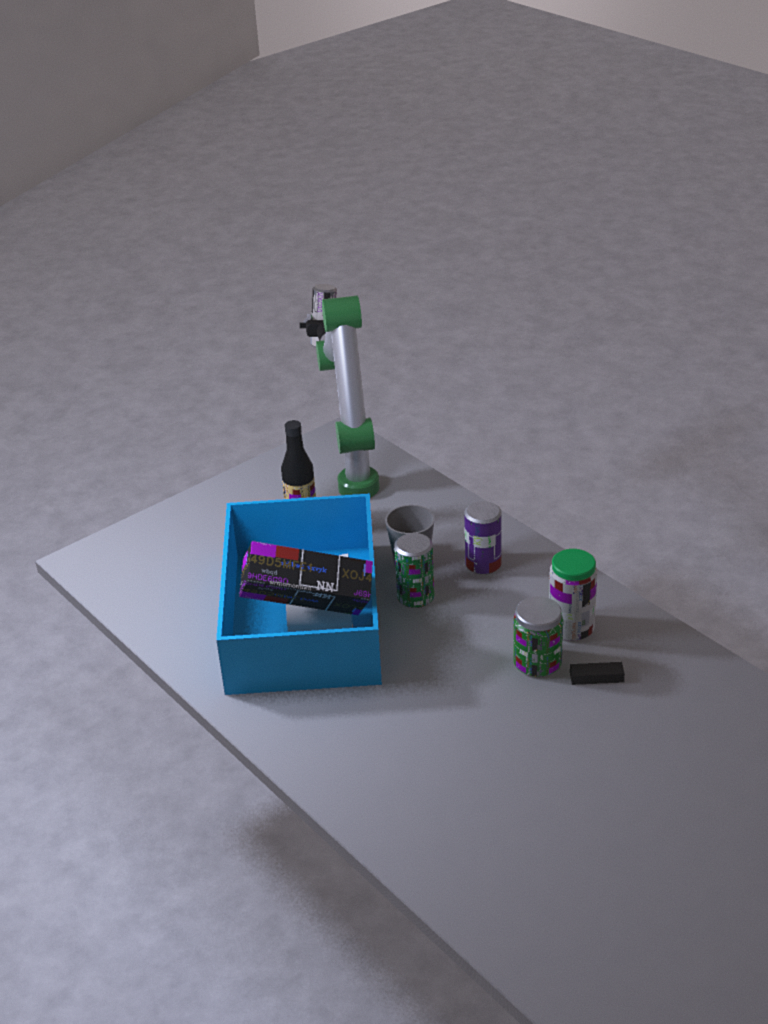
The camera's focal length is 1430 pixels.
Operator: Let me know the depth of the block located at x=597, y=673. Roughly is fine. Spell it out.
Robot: two hundred thirty-four centimetres
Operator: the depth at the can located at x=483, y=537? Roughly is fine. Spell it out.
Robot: two hundred fifty-four centimetres
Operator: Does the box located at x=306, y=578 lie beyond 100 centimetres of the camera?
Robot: yes
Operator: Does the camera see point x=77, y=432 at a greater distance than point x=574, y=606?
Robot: yes
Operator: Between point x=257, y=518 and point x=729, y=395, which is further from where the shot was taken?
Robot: point x=729, y=395
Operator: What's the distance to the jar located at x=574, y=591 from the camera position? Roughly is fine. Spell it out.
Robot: two hundred thirty-six centimetres
